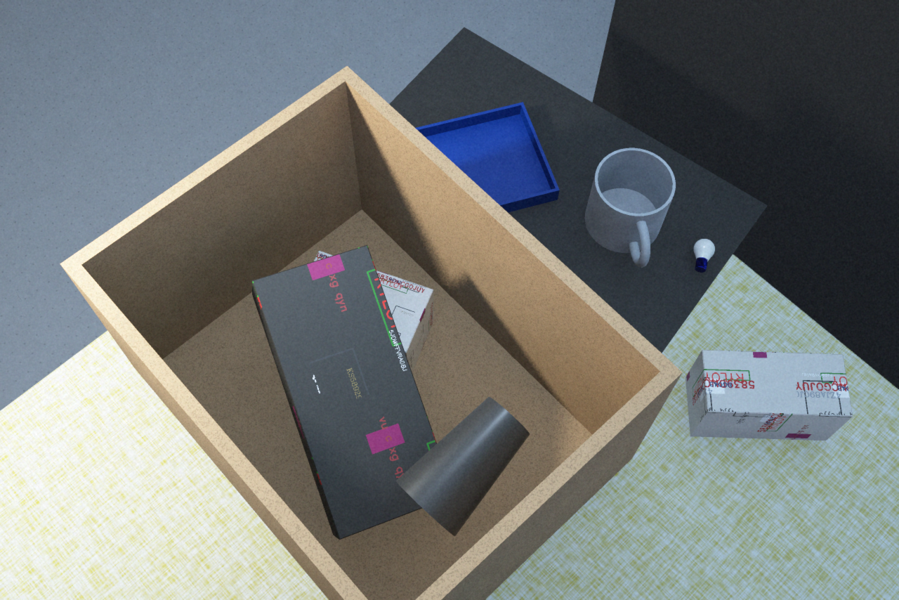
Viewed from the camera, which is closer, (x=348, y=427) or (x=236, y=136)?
(x=348, y=427)

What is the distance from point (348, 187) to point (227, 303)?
0.172 metres

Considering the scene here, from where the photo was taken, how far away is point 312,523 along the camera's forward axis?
925 mm

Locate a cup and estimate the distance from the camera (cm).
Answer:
(464, 464), 80.6 cm

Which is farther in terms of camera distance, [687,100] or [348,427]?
[687,100]

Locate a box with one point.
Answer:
(346, 386)

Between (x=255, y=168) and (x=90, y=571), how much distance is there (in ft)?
1.301

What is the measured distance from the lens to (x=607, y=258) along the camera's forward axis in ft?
3.468

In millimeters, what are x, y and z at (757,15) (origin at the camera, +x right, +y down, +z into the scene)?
(374, -345, 1207)

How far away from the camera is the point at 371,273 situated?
0.887 metres

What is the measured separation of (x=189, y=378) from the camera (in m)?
0.988

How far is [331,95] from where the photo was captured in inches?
34.76

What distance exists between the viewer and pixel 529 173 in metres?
1.100

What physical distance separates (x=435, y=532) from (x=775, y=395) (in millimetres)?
339

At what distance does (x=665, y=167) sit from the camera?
102.1 cm

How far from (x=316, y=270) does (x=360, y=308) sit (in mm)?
52

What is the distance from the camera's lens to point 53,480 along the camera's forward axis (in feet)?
3.096

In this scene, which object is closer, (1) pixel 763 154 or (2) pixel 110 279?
(2) pixel 110 279

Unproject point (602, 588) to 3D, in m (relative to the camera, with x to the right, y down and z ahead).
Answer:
(0.139, 0.263, 0.905)
